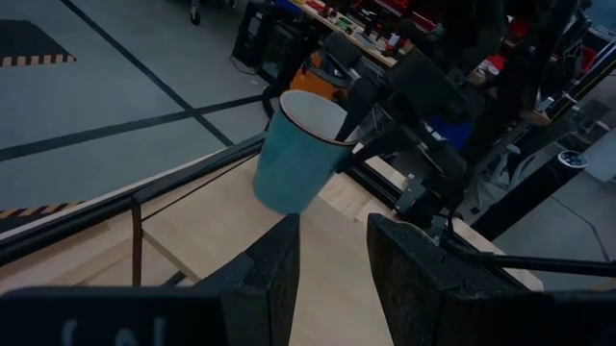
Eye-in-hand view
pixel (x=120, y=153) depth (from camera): 164.9 centimetres
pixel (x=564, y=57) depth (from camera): 42.0 centimetres
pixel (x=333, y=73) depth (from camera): 255.8 centimetres
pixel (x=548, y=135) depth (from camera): 256.4 centimetres
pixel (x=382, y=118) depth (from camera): 31.2 centimetres
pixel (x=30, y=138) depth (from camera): 146.6 centimetres
